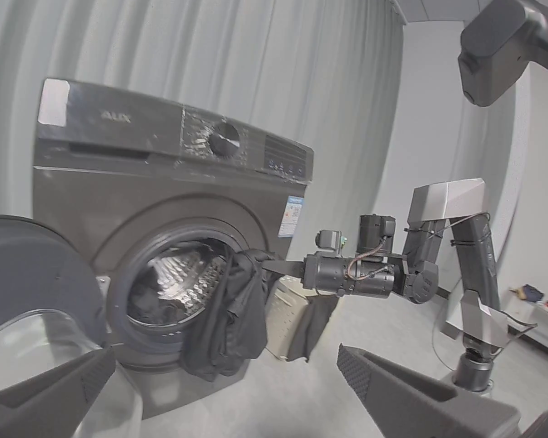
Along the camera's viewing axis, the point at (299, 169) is 582mm out.
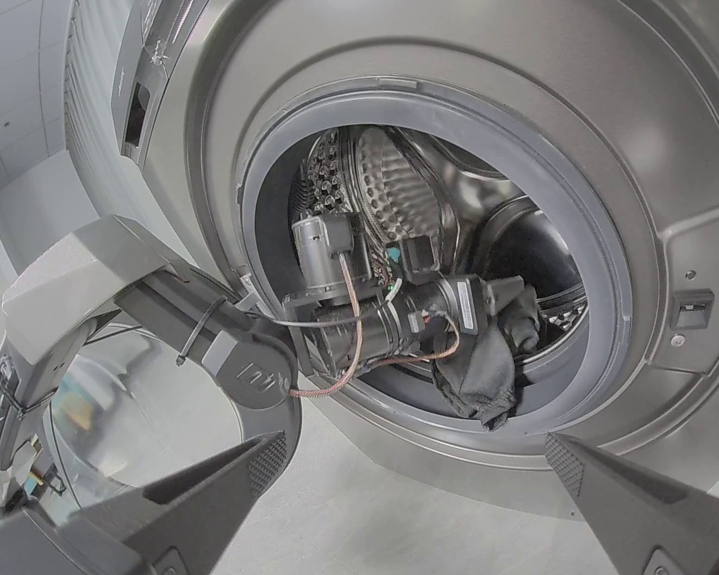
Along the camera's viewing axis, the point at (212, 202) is 267mm out.
